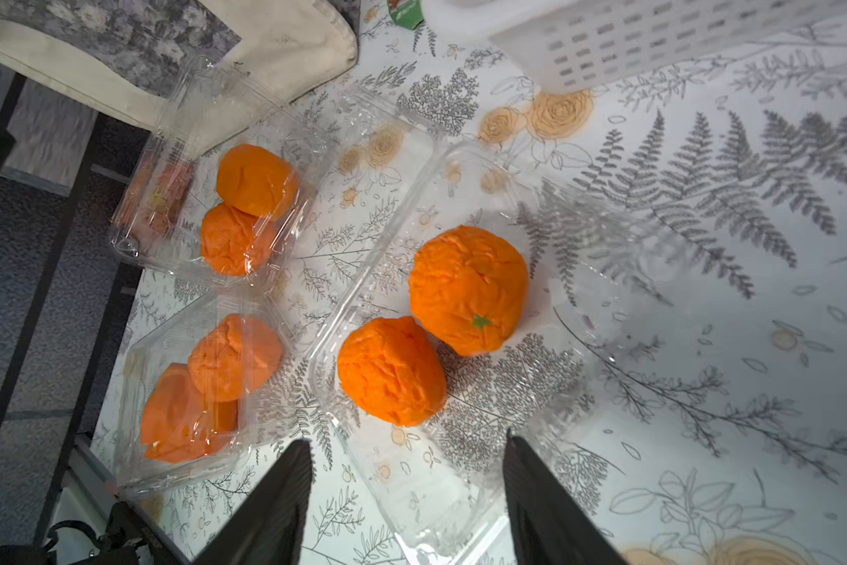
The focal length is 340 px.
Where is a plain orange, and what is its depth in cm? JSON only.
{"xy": [389, 368], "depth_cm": 17.4}
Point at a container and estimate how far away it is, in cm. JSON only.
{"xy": [430, 468], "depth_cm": 21.5}
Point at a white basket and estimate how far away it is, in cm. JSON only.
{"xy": [592, 19], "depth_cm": 16.1}
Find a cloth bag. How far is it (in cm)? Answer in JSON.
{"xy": [294, 48], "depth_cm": 37.5}
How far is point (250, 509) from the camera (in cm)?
6.8
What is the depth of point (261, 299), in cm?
35.8
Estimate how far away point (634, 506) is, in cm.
15.8
